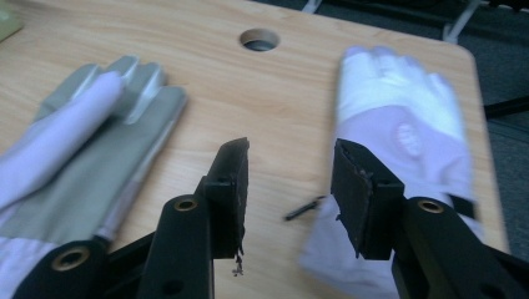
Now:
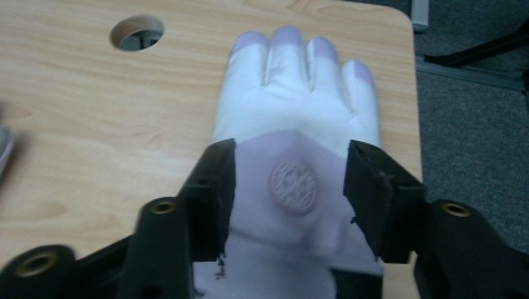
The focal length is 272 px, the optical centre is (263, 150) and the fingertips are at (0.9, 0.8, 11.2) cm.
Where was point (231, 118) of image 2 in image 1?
[357, 95]
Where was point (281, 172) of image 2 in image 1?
[400, 129]
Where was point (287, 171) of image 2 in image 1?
[404, 130]
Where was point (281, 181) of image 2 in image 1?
[400, 135]
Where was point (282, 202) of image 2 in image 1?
[402, 147]
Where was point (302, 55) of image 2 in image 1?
[401, 63]
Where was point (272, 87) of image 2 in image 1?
[385, 79]
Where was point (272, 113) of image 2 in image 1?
[389, 94]
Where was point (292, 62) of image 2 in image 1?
[396, 66]
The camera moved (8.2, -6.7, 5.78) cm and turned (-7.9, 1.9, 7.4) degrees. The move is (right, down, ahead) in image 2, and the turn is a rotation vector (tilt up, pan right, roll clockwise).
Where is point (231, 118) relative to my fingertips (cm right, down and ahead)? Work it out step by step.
Same point in image 1: (357, 95)
Lens distortion: small
Without the rotation = (357, 95) rotated by (7.9, -1.9, -7.4) degrees = (340, 44)
Shift in x = 340 − 231 = 109 px
Pixels from centre = 340 − 263 = 77 px
Depth = (focal length × move right − pixels from centre × move ahead) / shift = (272 × 8.2 − 77 × 5.78) / 109 = (2230.4 − 445.06) / 109 = 1785.34 / 109 = 16.4 cm
Right of the camera = (x − centre x) × depth / focal length = (231 − 263) × 16.4 / 272 = -1.9 cm
Down from the camera = (y − centre y) × depth / focal length = (118 − 150) × 16.4 / 272 = -1.9 cm
Offset = (right, down, depth) − fingertips = (-1.9, -1.9, 16.4) − (0.9, 0.8, 11.2) = (-2.8, -2.7, 5.2) cm
Between the fingers? no
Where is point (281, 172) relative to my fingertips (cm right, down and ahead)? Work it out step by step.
Same point in image 1: (400, 129)
Lens distortion: small
Without the rotation = (400, 129) rotated by (7.9, -1.9, -7.4) degrees = (386, 74)
Shift in x = 386 − 281 = 105 px
Pixels from centre = 386 − 263 = 123 px
Depth = (focal length × move right − pixels from centre × move ahead) / shift = (272 × 8.2 − 123 × 5.78) / 105 = (2230.4 − 710.94) / 105 = 1519.46 / 105 = 14.5 cm
Right of the camera = (x − centre x) × depth / focal length = (281 − 263) × 14.5 / 272 = 1.0 cm
Down from the camera = (y − centre y) × depth / focal length = (172 − 150) × 14.5 / 272 = 1.2 cm
Offset = (right, down, depth) − fingertips = (1.0, 1.2, 14.5) − (0.9, 0.8, 11.2) = (0.1, 0.4, 3.3) cm
Between the fingers? no
